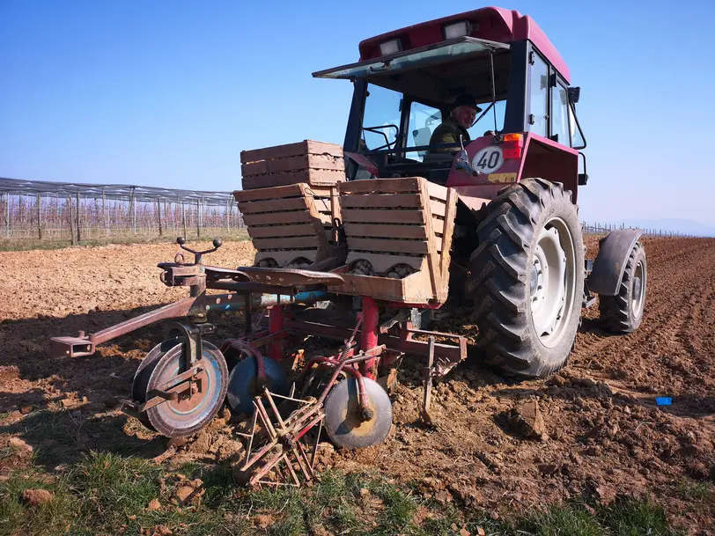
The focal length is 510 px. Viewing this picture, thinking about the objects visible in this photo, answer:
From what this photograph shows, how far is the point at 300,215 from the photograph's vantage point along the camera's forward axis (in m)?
3.71

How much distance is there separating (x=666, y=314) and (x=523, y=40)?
4.75 metres

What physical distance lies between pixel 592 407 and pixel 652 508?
3.81ft

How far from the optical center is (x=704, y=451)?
272 centimetres

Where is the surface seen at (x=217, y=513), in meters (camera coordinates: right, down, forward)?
(-0.63, 1.11, 2.30)

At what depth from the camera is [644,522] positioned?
7.32ft

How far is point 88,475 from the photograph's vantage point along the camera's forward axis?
2.48 meters

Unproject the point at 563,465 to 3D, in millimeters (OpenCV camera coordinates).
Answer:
(1086, 1037, 2686)

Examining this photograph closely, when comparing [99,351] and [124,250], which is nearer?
[99,351]

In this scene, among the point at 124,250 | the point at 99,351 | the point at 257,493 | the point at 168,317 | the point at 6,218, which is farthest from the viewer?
the point at 6,218

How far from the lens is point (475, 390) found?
12.4 feet

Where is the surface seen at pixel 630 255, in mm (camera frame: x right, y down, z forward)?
(3012, -136, 5645)

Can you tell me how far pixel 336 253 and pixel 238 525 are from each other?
2.04 metres

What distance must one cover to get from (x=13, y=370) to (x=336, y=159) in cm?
312

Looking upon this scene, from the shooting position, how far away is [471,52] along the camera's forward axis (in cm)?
394

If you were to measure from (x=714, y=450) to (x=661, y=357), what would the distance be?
2.16 m

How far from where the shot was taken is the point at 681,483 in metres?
2.49

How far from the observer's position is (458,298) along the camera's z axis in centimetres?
420

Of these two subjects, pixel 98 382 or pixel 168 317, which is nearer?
pixel 168 317

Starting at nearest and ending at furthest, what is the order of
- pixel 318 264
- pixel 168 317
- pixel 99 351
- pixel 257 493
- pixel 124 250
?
1. pixel 257 493
2. pixel 168 317
3. pixel 318 264
4. pixel 99 351
5. pixel 124 250

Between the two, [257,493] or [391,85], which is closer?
[257,493]

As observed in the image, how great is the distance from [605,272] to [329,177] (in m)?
3.09

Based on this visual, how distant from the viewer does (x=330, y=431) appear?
2.81 metres
